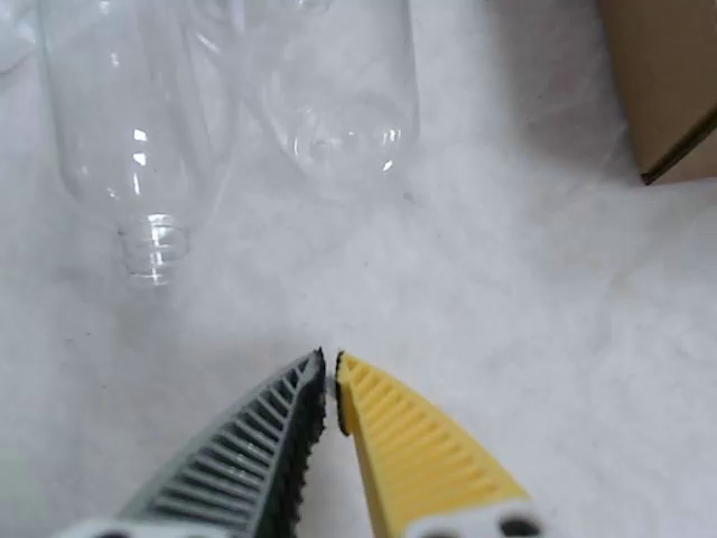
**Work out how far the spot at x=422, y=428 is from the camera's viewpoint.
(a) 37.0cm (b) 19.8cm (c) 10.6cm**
(c) 10.6cm

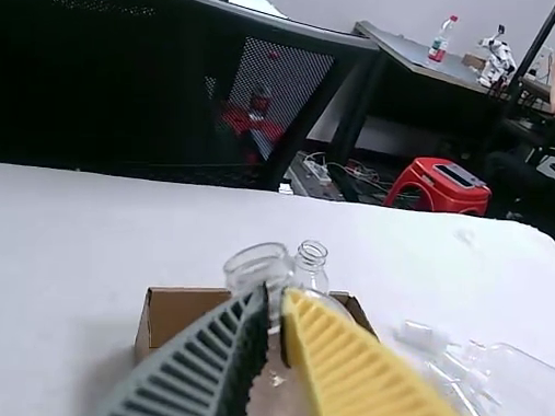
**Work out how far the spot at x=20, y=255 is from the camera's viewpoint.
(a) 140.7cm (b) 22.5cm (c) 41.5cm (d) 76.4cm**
(c) 41.5cm

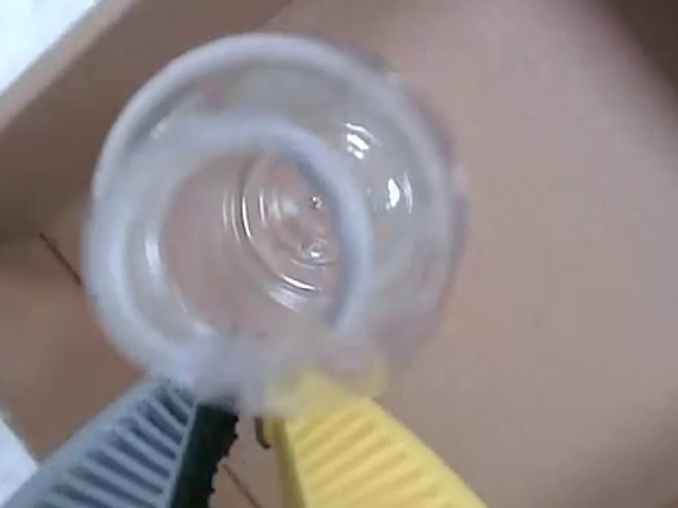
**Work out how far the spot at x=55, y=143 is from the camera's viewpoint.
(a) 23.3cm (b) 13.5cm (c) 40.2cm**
(b) 13.5cm

